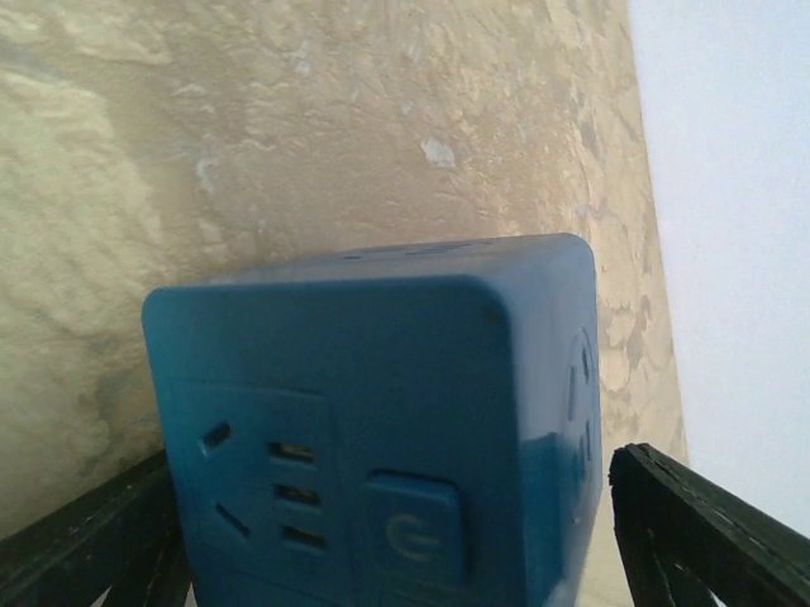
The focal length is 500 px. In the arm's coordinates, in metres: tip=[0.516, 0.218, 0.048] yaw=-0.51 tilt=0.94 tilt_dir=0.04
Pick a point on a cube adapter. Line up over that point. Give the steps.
Cube adapter: at (380, 417)
Where the gripper would land: (408, 473)
Offset right in the image ≈ -0.030 m
Offset up in the image ≈ 0.020 m
Image right, in the arm's axes = (cos(yaw), sin(yaw)) = (cos(-0.51), sin(-0.51)) = (0.873, -0.488)
Image up, in the arm's axes = (-sin(yaw), cos(yaw)) = (0.488, 0.873)
Move = offset right × image right + offset up × image up = -0.030 × (0.873, -0.488) + 0.020 × (0.488, 0.873) = (-0.016, 0.032) m
Target = tip + move = (0.516, 0.218) + (-0.016, 0.032) = (0.500, 0.250) m
Length of the move = √((-0.016)² + 0.032²) = 0.036 m
Already lined up (within 0.02 m)? 0.036 ≥ 0.02, so no
